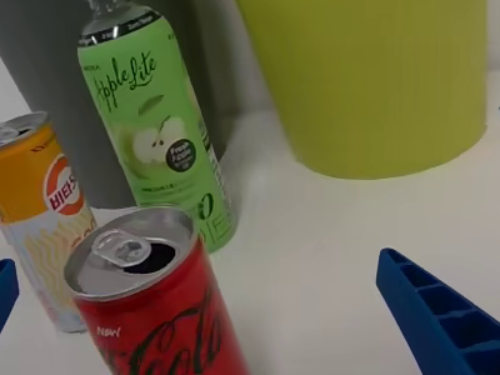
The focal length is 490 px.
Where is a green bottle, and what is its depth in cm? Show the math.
Pixel: (134, 70)
Edge pixels: (104, 121), (193, 91)
Size in pixels = √((193 − 104)² + (121 − 91)²) = 94 px
Actual size ≈ 6.0 cm
Distance = focal length × actual size / size in pixels = 490 × 6.0 / 94 = 31.3 cm
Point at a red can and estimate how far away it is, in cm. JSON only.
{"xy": [150, 298], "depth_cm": 16.3}
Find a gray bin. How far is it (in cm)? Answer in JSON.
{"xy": [34, 13], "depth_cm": 35.7}
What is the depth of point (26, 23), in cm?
36.3
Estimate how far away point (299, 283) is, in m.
0.289
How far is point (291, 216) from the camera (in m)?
0.352
